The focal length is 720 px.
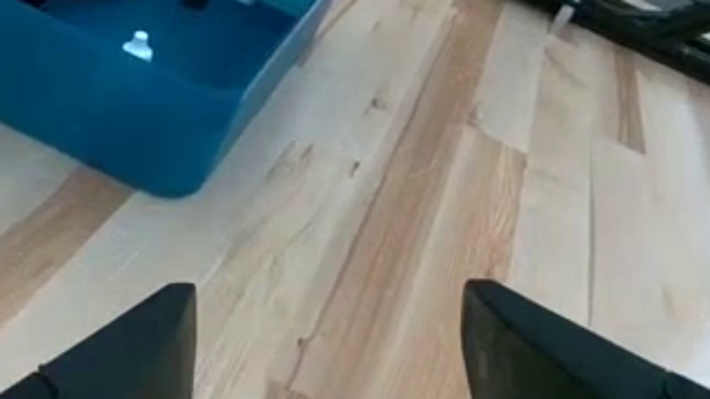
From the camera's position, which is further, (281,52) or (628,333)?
(628,333)

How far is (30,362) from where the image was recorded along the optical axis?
0.24 meters

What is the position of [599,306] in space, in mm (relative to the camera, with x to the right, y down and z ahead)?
(125, 55, 391)

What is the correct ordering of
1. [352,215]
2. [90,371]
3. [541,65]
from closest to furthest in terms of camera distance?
1. [90,371]
2. [352,215]
3. [541,65]

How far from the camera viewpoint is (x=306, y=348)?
0.29m

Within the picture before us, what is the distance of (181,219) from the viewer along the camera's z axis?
0.32 m

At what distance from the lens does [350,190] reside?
15.14 inches

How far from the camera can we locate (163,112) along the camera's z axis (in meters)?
0.29

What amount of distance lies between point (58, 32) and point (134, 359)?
0.24 metres

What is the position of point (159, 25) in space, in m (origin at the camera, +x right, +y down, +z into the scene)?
(-0.123, -0.108, 0.438)

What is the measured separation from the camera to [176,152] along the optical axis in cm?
30.3

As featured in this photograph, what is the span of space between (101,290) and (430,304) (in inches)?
5.92

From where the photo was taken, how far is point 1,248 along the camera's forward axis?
26.8cm

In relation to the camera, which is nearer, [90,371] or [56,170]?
[90,371]

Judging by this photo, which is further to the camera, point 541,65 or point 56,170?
point 541,65

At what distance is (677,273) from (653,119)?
0.683 ft

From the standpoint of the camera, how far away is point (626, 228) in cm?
46.4

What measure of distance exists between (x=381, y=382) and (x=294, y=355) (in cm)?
3.7

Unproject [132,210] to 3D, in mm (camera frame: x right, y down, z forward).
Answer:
(-99, 5, 312)

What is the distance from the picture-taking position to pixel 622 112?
1.981 feet

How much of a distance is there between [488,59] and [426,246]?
0.26 m

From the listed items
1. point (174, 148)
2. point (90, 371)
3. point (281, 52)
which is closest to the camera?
point (90, 371)

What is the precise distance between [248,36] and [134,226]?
20.2cm
